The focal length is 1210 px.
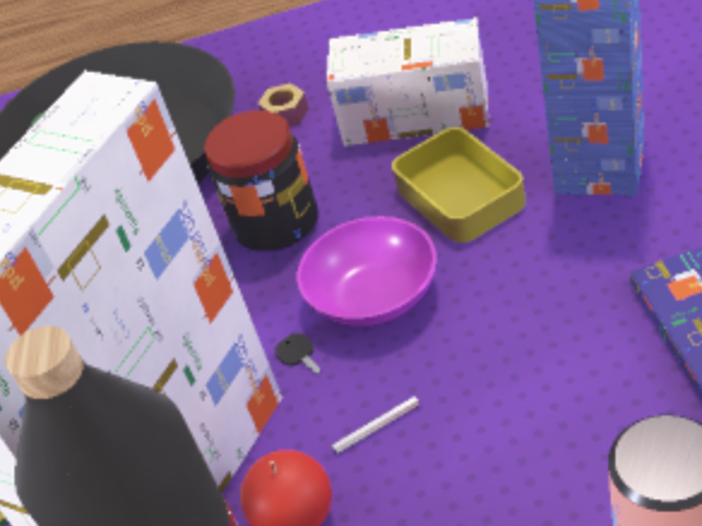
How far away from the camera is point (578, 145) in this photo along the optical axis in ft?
3.178

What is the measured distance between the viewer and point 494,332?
0.919m

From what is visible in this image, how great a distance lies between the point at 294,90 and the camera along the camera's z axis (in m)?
1.156

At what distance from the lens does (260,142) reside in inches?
38.57

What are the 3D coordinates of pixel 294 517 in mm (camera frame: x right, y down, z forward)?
(-37, 166, 788)

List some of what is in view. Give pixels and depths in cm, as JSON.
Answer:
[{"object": "bowl", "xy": [366, 270], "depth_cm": 98.9}]

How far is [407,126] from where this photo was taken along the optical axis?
3.591ft

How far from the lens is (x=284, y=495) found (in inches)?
30.99

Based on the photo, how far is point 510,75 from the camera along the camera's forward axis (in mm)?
1139

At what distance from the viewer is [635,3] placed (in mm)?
911

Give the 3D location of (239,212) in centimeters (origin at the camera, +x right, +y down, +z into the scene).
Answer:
(-9.1, -4.1, 100.2)
